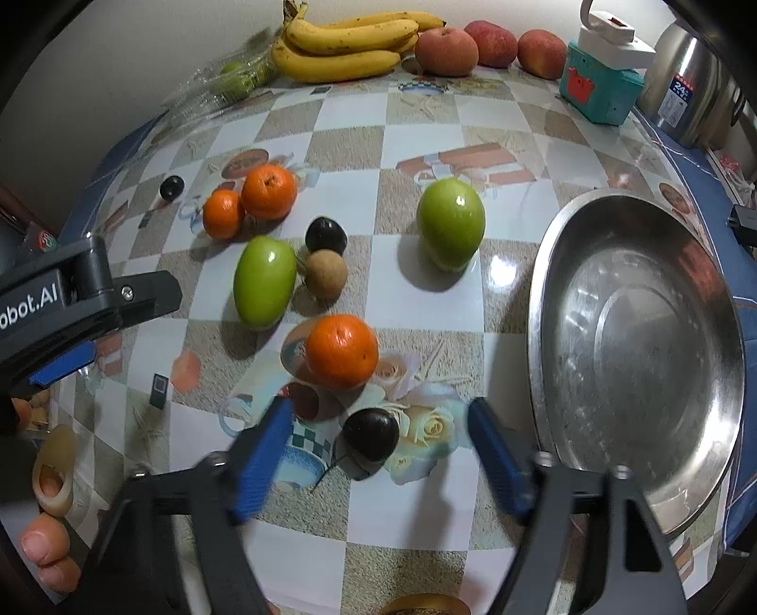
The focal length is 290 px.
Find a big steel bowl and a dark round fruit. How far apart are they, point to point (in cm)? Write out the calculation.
Big steel bowl: at (619, 302), depth: about 14.3 cm
Dark round fruit: at (324, 233), depth: about 15.9 cm
Offset in the image plane: about 19.5 cm
Depth offset = 15.9 - 14.3 = 1.6 cm
Total distance = sqrt(offset in the image plane^2 + depth offset^2) = sqrt(19.5^2 + 1.6^2) = 19.6 cm
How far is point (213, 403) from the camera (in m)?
0.16
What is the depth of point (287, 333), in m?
0.17
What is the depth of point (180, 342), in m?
0.18
